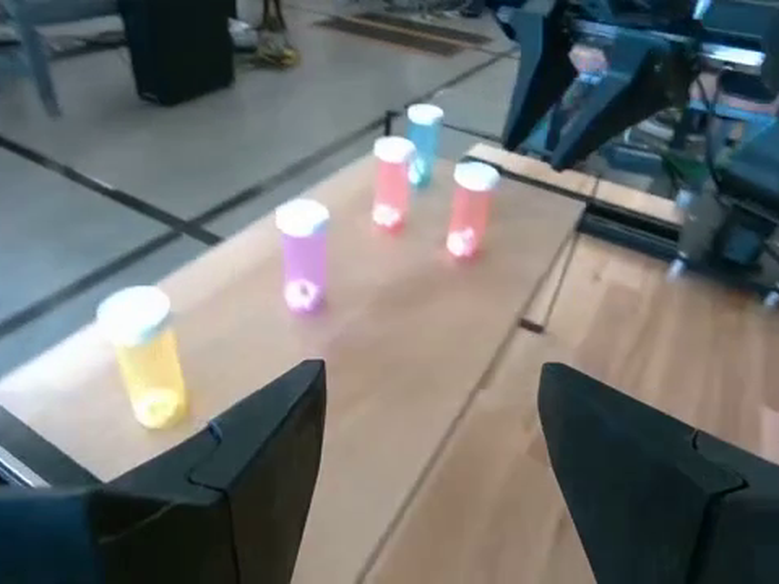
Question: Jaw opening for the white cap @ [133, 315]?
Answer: Approximately 0.027 m

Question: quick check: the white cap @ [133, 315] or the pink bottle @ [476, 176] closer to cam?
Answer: The white cap

